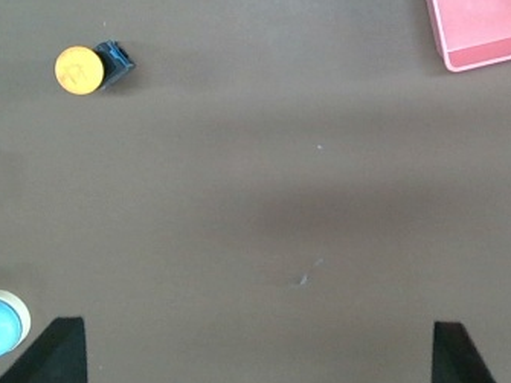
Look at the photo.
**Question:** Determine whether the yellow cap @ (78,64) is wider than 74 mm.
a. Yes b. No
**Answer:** b

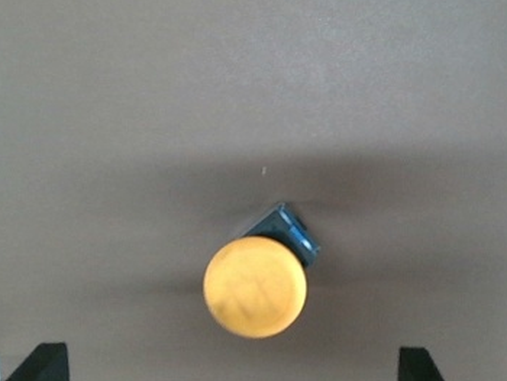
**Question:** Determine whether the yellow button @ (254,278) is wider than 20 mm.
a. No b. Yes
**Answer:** b

